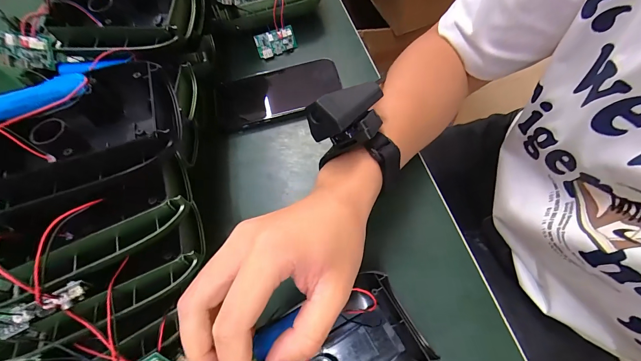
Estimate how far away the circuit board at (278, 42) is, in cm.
41.7
